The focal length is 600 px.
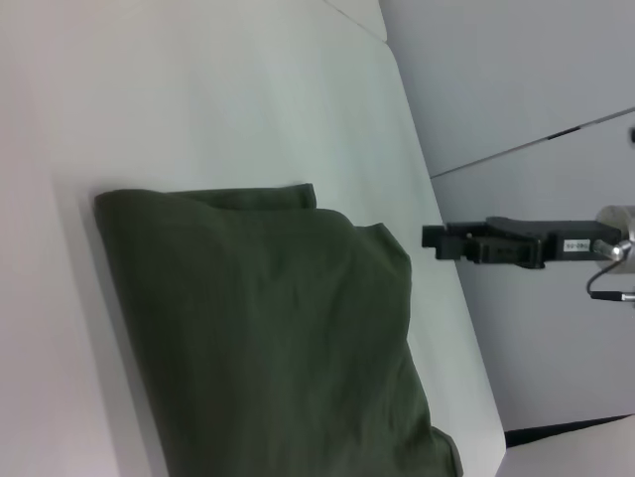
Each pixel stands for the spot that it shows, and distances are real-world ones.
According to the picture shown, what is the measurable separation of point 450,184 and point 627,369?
336mm

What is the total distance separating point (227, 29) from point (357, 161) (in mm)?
218

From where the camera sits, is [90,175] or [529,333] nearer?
[90,175]

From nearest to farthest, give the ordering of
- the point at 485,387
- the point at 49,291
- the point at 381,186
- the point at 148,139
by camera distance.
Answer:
the point at 49,291
the point at 148,139
the point at 381,186
the point at 485,387

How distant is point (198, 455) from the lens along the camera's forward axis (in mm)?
294

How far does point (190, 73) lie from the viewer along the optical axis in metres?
0.400

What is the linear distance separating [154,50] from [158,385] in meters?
0.204

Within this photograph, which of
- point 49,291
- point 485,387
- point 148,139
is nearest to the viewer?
point 49,291

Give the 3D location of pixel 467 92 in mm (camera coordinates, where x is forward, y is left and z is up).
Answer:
(849, -219, 209)

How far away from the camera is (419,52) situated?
0.872m

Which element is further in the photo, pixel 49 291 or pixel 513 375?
pixel 513 375

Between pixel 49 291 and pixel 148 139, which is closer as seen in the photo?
pixel 49 291

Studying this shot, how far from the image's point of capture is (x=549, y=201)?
2.682 feet

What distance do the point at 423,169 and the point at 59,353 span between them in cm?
66.2

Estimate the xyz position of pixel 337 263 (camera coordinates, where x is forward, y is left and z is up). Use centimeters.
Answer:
(47.1, -2.1, -1.7)

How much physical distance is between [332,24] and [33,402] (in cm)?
55.0

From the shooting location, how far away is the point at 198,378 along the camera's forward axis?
11.79 inches

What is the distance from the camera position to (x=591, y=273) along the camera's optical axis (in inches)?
31.62

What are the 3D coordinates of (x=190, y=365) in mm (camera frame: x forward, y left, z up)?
(298, 59, -60)

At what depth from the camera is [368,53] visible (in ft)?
2.512

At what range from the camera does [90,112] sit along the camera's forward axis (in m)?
0.310

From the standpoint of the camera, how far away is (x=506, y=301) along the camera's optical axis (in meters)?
0.860

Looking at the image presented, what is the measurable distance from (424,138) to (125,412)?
696mm
